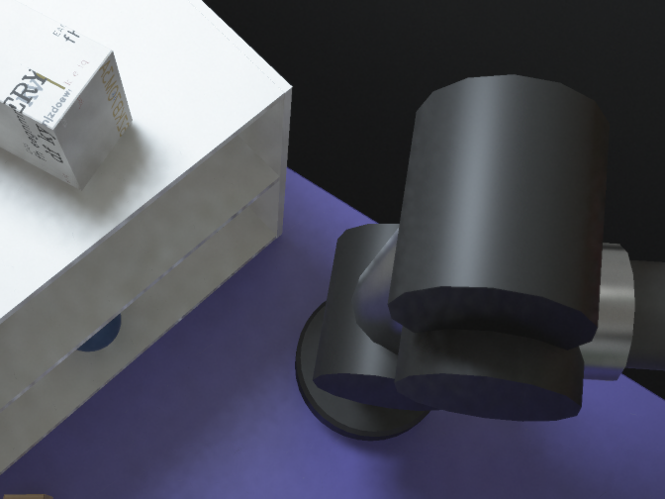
How much more depth does the point at (x=420, y=58) have than the point at (x=286, y=149)?
Around 17.8 inches deeper.
Report the depth value at the point at (x=301, y=156).
The camera is 63.0 inches from the point at (x=301, y=156).
Quick one: depth of the point at (x=363, y=28)?
45.4 inches.
the depth at the point at (x=84, y=384)?
Somewhere near 30.9 inches.
